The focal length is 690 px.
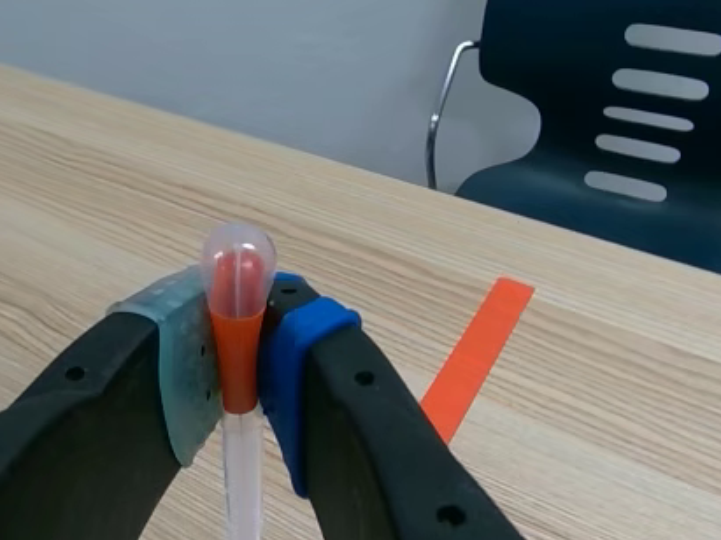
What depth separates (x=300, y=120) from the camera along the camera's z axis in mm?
1046

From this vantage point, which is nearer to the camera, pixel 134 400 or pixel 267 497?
pixel 134 400

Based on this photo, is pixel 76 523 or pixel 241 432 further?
pixel 241 432

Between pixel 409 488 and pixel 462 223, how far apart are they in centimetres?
35.1

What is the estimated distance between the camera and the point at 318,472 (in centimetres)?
9.3

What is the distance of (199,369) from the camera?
0.105 metres

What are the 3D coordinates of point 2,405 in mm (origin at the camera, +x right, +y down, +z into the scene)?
(-161, 61, 296)

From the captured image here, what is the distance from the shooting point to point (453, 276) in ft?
1.233

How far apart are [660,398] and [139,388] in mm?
284

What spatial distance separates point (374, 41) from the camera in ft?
3.182

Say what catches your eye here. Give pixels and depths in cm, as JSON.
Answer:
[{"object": "orange-red bulb", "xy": [235, 304], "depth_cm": 10.1}]

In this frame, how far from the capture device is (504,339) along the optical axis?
339 millimetres

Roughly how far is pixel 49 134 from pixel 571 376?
38.7 cm

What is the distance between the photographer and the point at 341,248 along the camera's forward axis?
1.280 ft

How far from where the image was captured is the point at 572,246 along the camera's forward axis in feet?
1.309

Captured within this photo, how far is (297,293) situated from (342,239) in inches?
11.36

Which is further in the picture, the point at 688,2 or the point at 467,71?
the point at 467,71

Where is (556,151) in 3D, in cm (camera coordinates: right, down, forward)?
(27.6, -16.7, 99.5)
